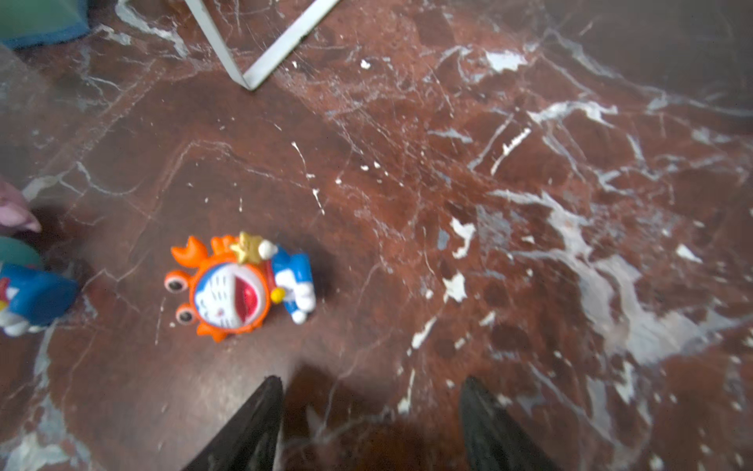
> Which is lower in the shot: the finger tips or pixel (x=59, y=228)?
The finger tips
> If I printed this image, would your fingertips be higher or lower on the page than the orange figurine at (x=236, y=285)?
Lower
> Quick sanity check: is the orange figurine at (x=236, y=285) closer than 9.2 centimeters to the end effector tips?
Yes
